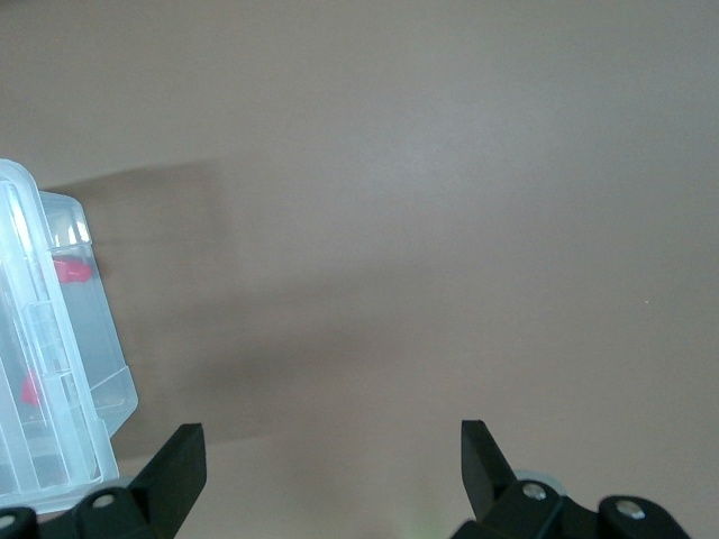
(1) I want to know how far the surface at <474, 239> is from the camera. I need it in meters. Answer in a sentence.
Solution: The surface at <474, 239> has a depth from the camera of 0.621 meters.
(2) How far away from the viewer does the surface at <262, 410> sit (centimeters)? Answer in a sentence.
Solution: The range from the camera to the surface at <262, 410> is 66.4 centimeters.
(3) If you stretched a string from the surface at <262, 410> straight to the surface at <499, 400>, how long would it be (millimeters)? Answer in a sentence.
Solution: Taking depth into account, the surface at <262, 410> and the surface at <499, 400> are 360 millimeters apart.
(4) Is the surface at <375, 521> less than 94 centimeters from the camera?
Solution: yes
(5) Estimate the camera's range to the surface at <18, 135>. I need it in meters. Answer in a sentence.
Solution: The surface at <18, 135> has a depth from the camera of 0.618 meters.
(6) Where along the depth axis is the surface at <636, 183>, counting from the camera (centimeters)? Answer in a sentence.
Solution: The z-distance from the camera to the surface at <636, 183> is 60.5 centimeters.
